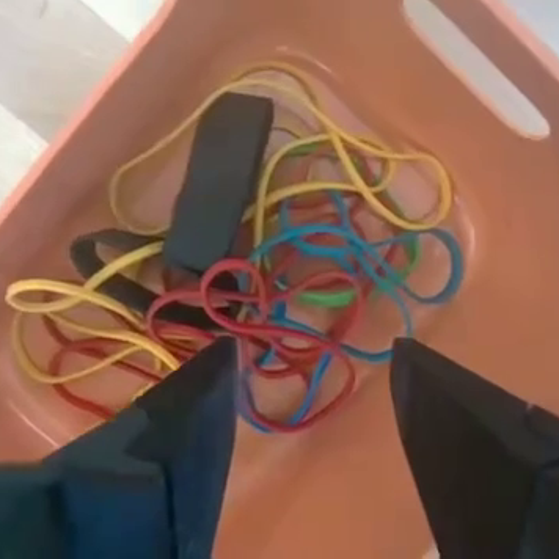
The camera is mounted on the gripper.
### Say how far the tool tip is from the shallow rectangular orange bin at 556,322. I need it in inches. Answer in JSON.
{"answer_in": 3.0}

